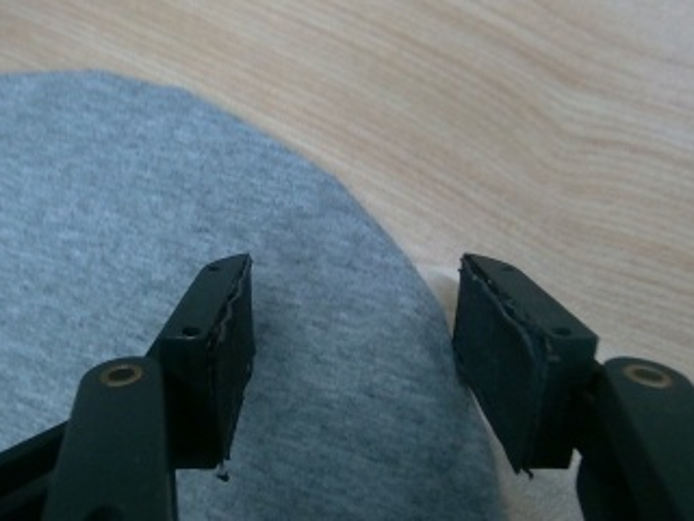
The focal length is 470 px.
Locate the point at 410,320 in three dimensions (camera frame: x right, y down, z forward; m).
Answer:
(0.014, 0.013, 0.107)

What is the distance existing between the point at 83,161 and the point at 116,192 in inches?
0.48

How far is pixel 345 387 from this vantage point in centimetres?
10.7

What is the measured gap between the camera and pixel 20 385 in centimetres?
10.3

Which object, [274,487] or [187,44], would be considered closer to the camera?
[274,487]

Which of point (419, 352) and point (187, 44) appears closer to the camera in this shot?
point (419, 352)

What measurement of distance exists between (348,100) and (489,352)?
0.257ft

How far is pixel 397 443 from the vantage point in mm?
104

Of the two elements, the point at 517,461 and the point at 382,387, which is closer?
the point at 517,461

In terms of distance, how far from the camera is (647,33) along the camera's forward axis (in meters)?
0.14

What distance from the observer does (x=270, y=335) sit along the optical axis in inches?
4.20

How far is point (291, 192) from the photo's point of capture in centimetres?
11.9

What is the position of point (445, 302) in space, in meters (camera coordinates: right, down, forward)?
(0.023, 0.010, 0.114)

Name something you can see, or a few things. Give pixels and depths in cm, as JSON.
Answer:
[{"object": "grey hat", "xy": [74, 283], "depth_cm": 10.9}]

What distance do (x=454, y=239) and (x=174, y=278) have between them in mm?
68

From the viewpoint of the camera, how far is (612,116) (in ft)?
0.42

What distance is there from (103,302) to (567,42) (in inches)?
5.54

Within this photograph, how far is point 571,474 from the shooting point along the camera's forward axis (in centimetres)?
10.3
